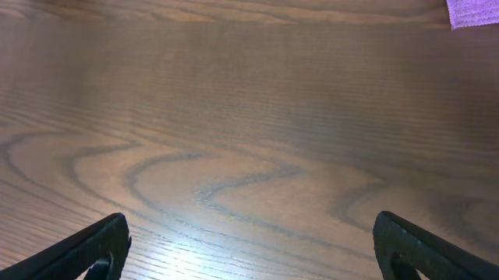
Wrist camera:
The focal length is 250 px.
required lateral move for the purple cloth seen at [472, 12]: Right.
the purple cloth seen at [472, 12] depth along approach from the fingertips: 21.7 centimeters.
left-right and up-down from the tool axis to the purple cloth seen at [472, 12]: Right: 22.8 centimeters, up: 8.2 centimeters.
